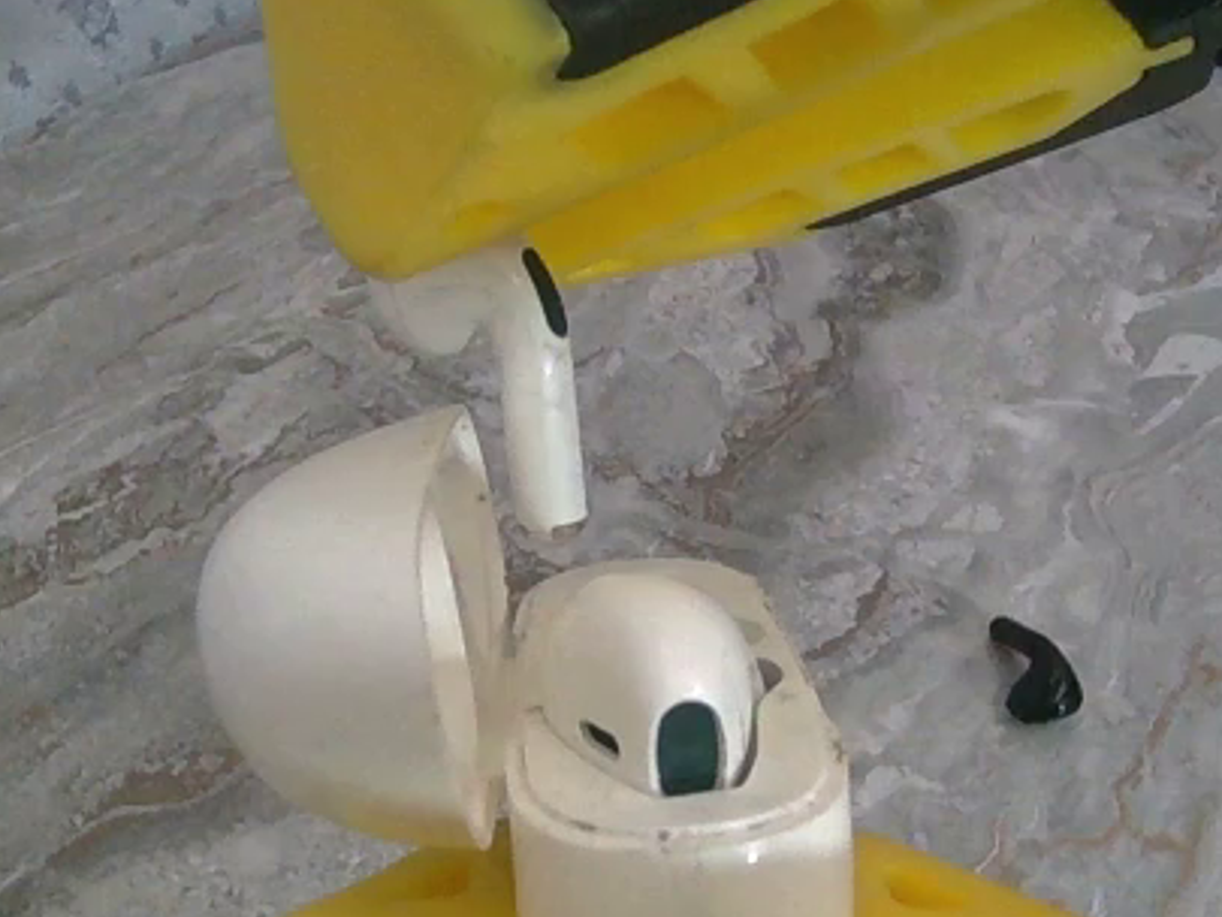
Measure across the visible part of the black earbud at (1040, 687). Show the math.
True size ≈ 2.2 cm
Edges: (1027, 628), (1049, 722)
Size in pixels = √((1049 - 1027)² + (722 - 628)²) = 97 px
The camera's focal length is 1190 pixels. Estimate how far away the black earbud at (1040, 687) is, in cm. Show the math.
Distance = focal length × true size / size in pixels = 1190 × 2.2 / 97 = 27.0 cm
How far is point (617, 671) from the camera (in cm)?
6.6
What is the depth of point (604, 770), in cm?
6.6
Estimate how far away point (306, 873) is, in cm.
24.6
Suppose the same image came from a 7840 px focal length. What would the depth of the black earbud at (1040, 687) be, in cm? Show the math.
Distance = focal length × true size / size in pixels = 7840 × 2.2 / 97 = 177.8 cm
